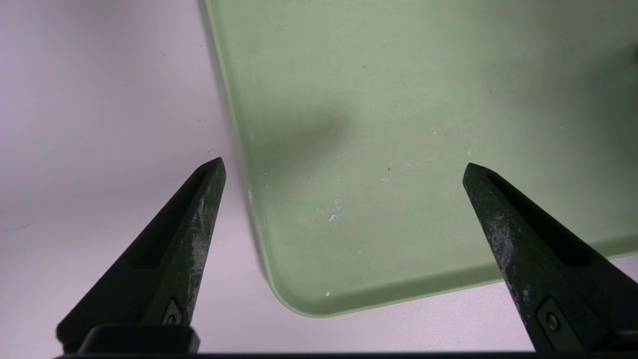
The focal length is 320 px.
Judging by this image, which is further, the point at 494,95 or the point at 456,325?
the point at 456,325

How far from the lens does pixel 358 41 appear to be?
19.1cm

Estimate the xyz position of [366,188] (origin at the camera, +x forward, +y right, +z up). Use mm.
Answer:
(207, 31, -5)

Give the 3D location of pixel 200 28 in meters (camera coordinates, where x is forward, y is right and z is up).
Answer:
(0.186, -0.069, 0.089)

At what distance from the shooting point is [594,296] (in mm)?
68

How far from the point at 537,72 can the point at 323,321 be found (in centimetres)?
21.5

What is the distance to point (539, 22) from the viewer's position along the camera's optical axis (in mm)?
195

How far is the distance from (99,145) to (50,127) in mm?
29

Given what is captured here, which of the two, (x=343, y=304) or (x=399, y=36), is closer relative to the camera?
(x=399, y=36)

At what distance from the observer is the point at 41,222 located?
0.657 feet

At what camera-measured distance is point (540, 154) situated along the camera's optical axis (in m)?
0.210

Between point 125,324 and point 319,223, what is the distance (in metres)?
0.153

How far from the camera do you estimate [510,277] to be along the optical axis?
0.094 m

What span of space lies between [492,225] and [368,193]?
10.7cm

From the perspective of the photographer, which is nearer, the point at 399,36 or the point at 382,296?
the point at 399,36

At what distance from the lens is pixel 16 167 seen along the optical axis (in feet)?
0.635

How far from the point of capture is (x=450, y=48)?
19.5 cm
